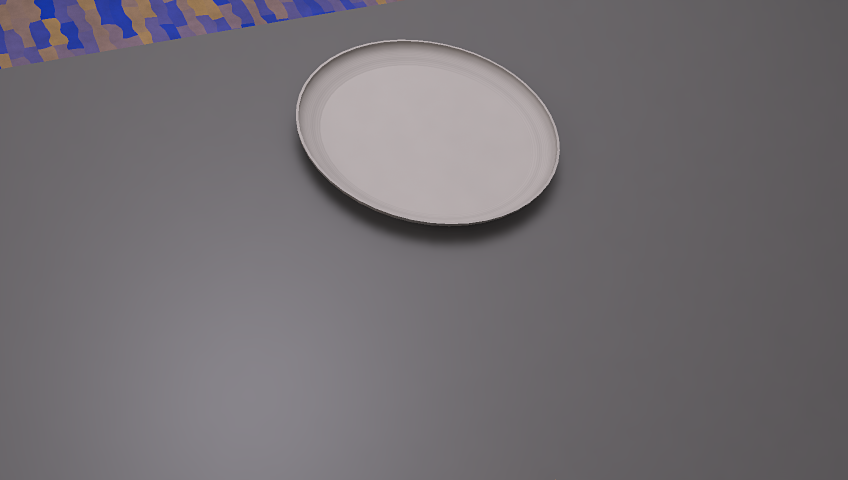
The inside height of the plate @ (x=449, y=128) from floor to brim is 1.0cm.
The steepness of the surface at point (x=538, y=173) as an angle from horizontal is 24°.
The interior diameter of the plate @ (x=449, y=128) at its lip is 17.5cm.
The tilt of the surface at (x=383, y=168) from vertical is 90°.
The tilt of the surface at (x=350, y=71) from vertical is 69°.
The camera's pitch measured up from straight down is 41°.
